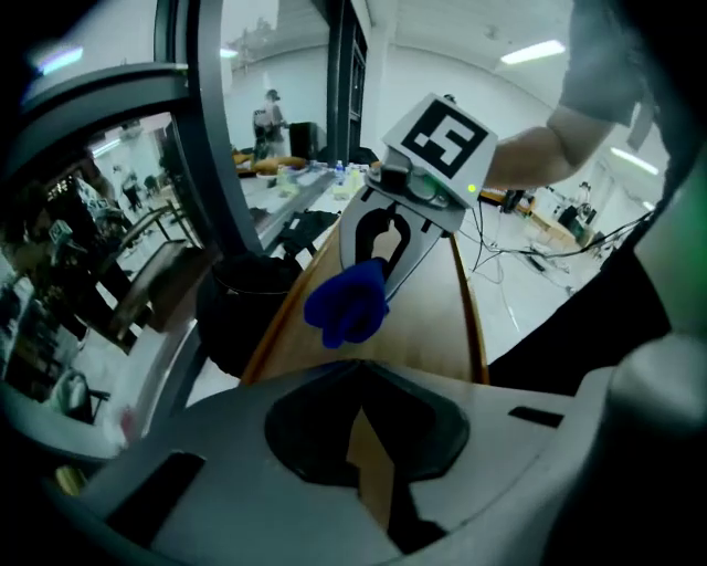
Report the depth value at the spot at pixel (334, 356). (Unit: m)

0.195

In terms of distance to the camera, which is greater: the spot at pixel (327, 175) or the spot at pixel (424, 185)?

spot at pixel (327, 175)

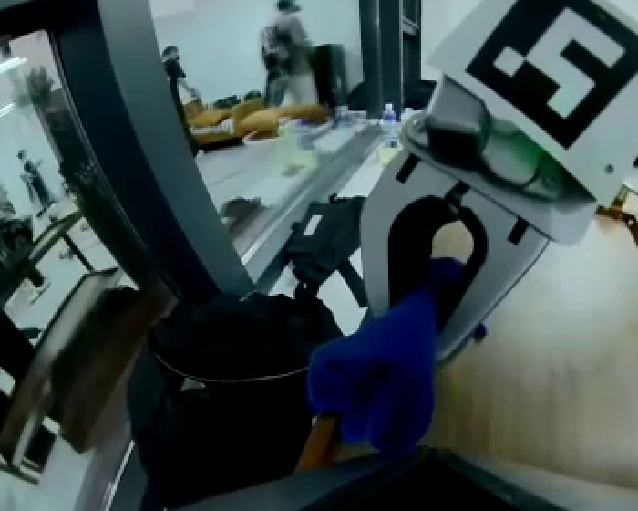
Report the depth value at the spot at pixel (555, 365). (Unit: m)

0.131

In terms of distance to the camera, which is greater: the spot at pixel (465, 249) or the spot at pixel (327, 135)?

spot at pixel (327, 135)

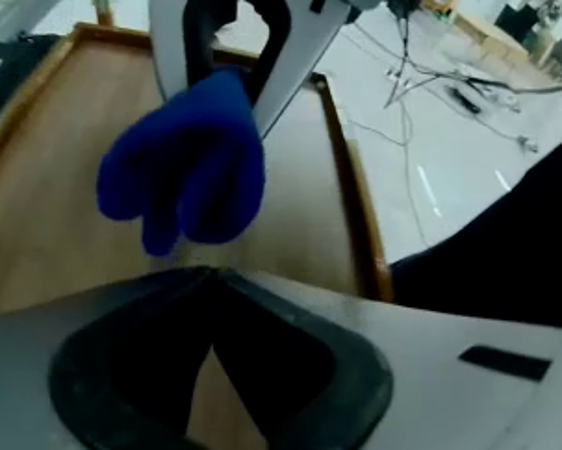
Report the depth value at the spot at pixel (97, 210). (Unit: m)

0.158

In terms of distance to the camera, which is greater: the spot at pixel (58, 263) or the spot at pixel (147, 67)?

spot at pixel (147, 67)

